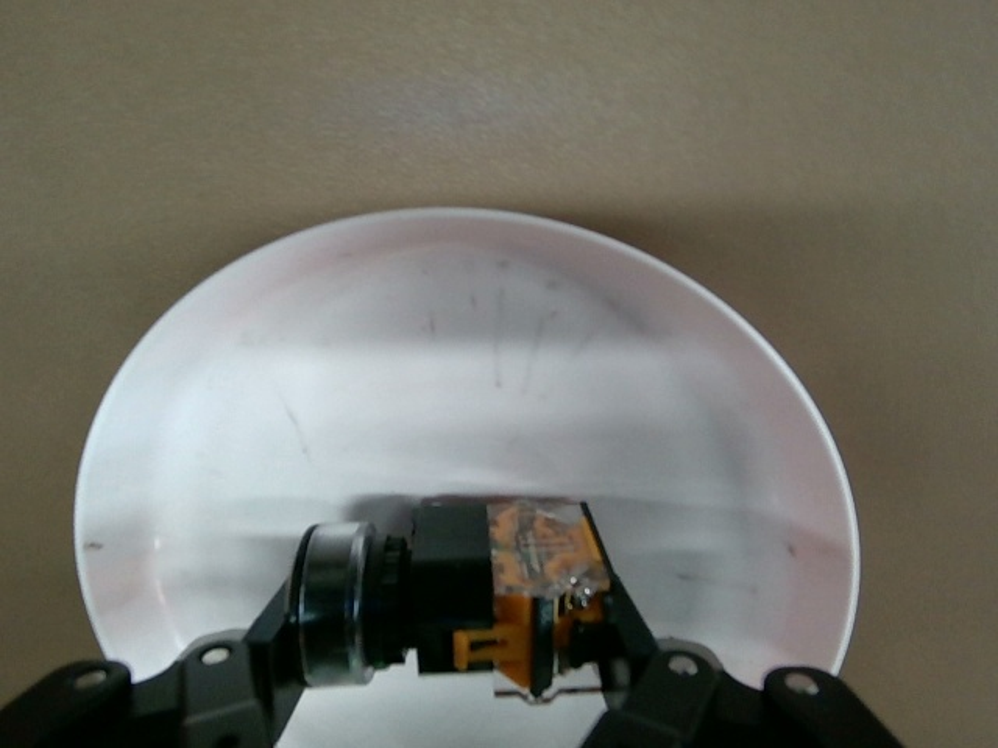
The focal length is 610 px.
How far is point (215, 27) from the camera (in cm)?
12.6
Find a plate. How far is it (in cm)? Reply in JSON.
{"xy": [379, 362], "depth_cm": 14.4}
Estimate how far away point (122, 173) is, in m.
0.136
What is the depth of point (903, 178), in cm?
12.8
